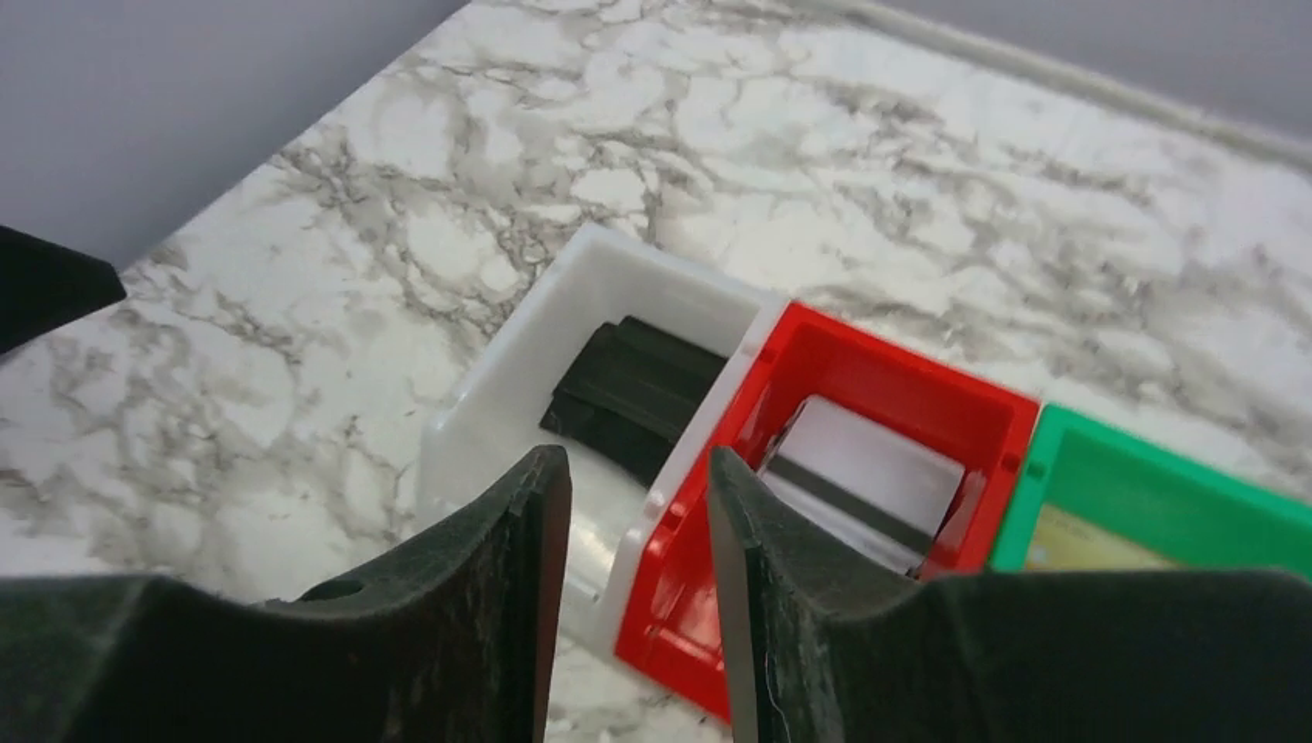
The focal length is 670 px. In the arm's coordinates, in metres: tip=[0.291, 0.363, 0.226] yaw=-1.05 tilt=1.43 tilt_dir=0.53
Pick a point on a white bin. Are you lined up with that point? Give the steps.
White bin: at (613, 277)
Going straight down, the gripper lands at: (693, 632)
Offset right in the image: about -0.036 m
Offset up in the image: about 0.181 m
Image right, in the arm's axes = (cos(yaw), sin(yaw)) = (cos(-1.05), sin(-1.05)) = (0.498, -0.867)
Image up, in the arm's axes = (-sin(yaw), cos(yaw)) = (0.867, 0.498)
Move = offset right * image right + offset up * image up = -0.036 * (0.498, -0.867) + 0.181 * (0.867, 0.498) = (0.139, 0.121) m
New position = tip + move = (0.291, 0.363) + (0.139, 0.121) = (0.430, 0.484) m
Distance to move = sqrt(0.139^2 + 0.121^2) = 0.184 m
Lined up (within 0.02 m)? 0.184 >= 0.02, so no
